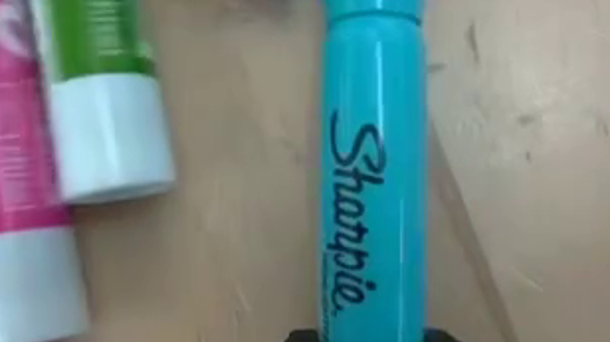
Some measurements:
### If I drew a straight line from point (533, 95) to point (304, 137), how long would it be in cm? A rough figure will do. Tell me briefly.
4 cm

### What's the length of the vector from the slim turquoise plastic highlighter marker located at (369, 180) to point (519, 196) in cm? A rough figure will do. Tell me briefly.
It comes to 3 cm.

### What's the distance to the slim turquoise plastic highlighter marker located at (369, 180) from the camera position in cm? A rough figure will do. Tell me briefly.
The depth is 9 cm.

